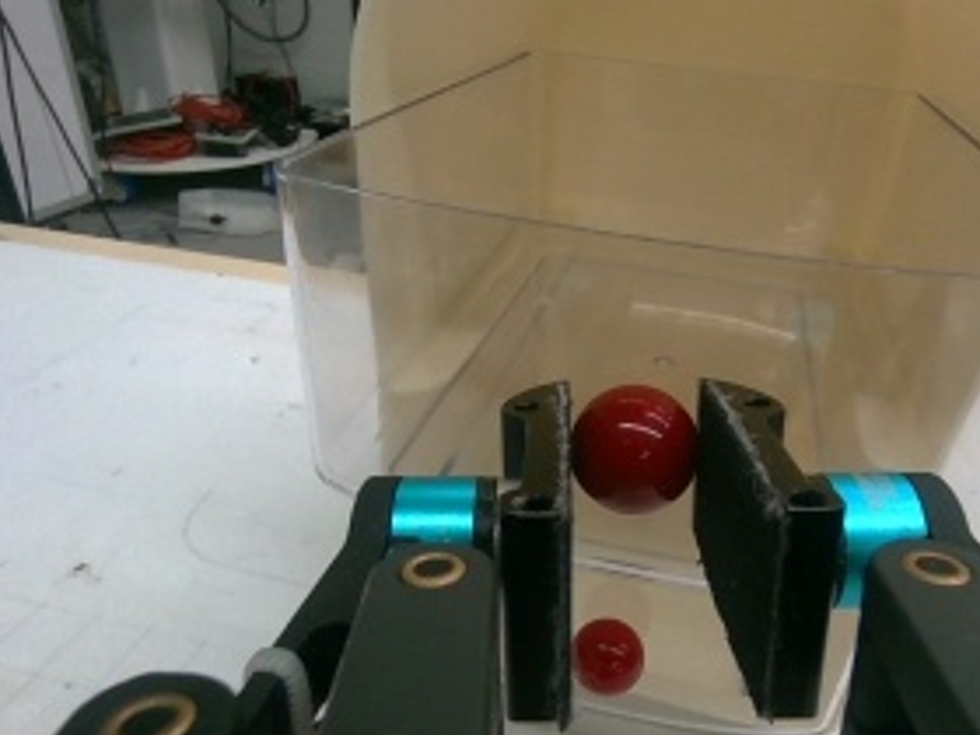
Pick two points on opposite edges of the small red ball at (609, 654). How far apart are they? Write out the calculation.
Real size ≈ 1.7 cm
Opposite edges: (609, 617), (609, 694)
Size in the image = 694 - 617 = 77 px
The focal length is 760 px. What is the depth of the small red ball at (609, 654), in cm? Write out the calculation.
Depth = focal length · real size / size in the image = 760 · 1.7 / 77 = 16.8 cm
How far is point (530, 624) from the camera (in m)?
0.083
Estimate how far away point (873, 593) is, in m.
0.070
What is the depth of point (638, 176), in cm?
27.9
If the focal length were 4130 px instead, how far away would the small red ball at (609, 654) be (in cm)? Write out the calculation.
Depth = focal length · real size / size in the image = 4130 · 1.7 / 77 = 91.2 cm
